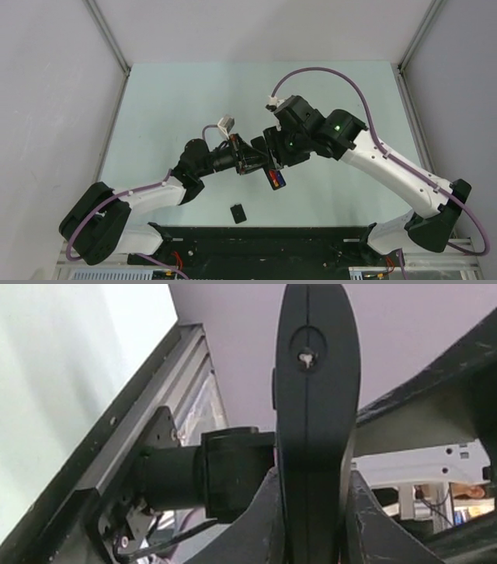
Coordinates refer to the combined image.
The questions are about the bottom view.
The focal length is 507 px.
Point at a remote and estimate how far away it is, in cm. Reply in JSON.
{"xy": [314, 372], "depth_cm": 8.2}
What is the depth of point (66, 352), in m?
0.413
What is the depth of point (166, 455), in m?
0.491
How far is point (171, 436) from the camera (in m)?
0.578
